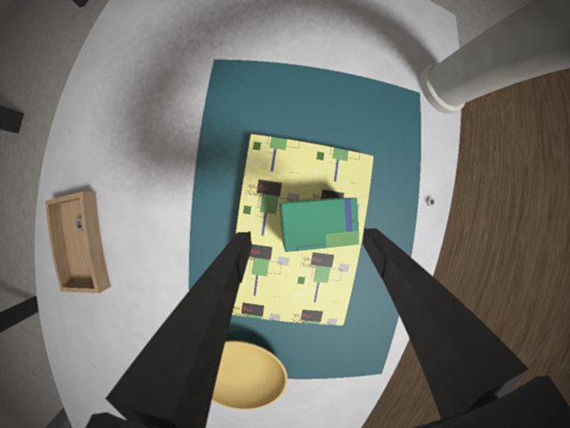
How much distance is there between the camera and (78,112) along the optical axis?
0.292 metres

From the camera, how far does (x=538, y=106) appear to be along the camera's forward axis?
32.7cm

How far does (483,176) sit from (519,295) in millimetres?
347

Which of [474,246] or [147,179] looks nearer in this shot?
[147,179]

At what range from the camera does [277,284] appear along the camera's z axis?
29.6 centimetres

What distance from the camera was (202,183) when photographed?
1.028 feet

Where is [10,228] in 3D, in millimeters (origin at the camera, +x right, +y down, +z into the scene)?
(-2292, 123, 1131)

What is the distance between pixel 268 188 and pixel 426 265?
10.76 inches

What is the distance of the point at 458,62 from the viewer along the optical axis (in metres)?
0.231

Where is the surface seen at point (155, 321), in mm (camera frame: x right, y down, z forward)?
(-201, 166, 322)

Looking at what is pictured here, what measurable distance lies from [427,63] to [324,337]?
19.04 inches

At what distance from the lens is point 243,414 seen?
13.44 inches

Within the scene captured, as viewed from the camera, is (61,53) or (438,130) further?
(61,53)

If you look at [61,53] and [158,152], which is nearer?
[158,152]

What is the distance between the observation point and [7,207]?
111.8cm

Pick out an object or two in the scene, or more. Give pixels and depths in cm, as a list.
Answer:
- nut (432, 201): 33.5 cm
- book (302, 273): 29.7 cm
- tray (74, 243): 30.2 cm
- bowl (248, 377): 33.1 cm
- box (319, 224): 23.7 cm

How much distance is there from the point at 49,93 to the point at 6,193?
0.923 m

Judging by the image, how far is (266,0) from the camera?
0.301 metres
